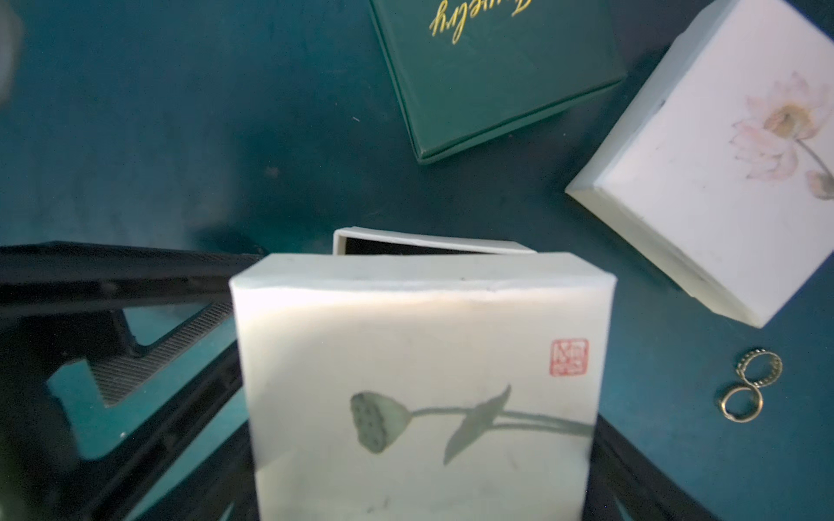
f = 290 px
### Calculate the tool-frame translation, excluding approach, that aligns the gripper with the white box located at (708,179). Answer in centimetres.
11.2 right; 6.1 up

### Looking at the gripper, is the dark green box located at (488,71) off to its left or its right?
right

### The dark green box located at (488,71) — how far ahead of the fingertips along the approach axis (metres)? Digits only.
0.068

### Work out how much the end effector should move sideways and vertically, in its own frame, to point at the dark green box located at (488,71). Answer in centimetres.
2.7 right; 9.6 up

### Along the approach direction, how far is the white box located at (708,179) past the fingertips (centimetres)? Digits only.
5.1

